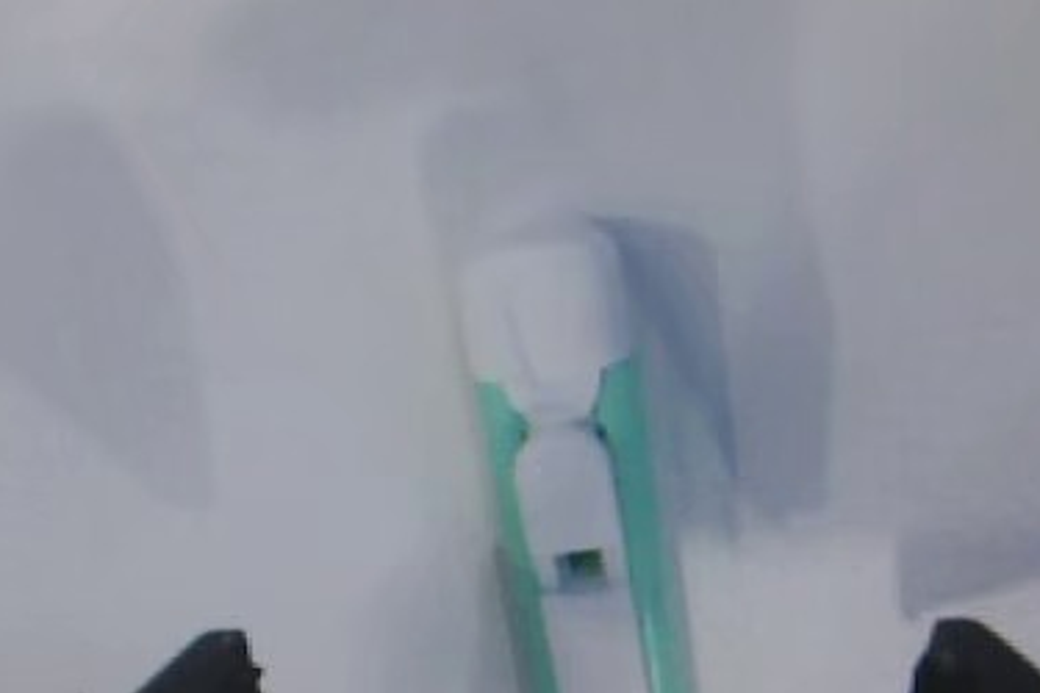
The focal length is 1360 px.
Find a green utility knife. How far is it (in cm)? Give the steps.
Location: (594, 605)
Edge pixels: (532, 681), (685, 655)
Size in the image = √((685 - 532)² + (681 - 655)²) = 155 px
True size ≈ 1.6 cm
Distance from the camera = focal length × true size / size in the image = 1360 × 1.6 / 155 = 14.0 cm
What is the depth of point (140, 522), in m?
0.14
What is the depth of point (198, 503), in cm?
14.1
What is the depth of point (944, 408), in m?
0.14
